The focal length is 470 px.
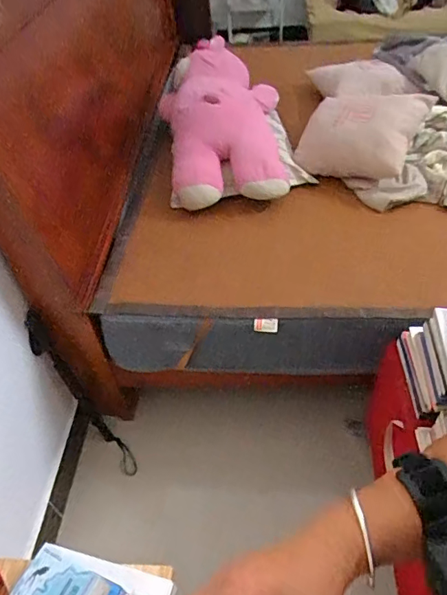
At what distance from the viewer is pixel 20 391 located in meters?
1.171

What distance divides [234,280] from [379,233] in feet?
1.452

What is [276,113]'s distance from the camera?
162.1 centimetres

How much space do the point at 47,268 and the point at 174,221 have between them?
38.7cm

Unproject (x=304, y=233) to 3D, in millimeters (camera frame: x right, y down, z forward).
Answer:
(234, -185, 1337)

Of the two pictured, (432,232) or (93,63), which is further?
(432,232)

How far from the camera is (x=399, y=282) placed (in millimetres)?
1397

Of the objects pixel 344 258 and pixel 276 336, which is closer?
pixel 276 336

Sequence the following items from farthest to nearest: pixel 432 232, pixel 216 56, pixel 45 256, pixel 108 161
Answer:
pixel 216 56, pixel 432 232, pixel 108 161, pixel 45 256

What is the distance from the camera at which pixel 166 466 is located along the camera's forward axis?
1544 mm

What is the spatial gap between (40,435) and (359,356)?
32.88 inches

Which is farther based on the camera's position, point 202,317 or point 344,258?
point 344,258

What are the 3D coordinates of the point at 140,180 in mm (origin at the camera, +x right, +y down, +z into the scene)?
(-215, -304, 1206)

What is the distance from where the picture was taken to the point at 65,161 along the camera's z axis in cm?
104.8

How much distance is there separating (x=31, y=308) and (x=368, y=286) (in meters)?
0.964

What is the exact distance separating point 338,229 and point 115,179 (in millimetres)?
625

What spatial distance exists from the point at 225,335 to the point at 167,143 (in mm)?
655

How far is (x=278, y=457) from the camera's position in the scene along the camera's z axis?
1.495m

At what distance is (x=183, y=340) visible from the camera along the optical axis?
1.110 metres

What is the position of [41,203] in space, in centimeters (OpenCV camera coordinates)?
(-39.8, -20.7, 101.7)

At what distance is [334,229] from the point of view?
132.2cm

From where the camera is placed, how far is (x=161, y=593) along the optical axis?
2.160ft

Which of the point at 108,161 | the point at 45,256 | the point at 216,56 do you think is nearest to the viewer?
the point at 45,256
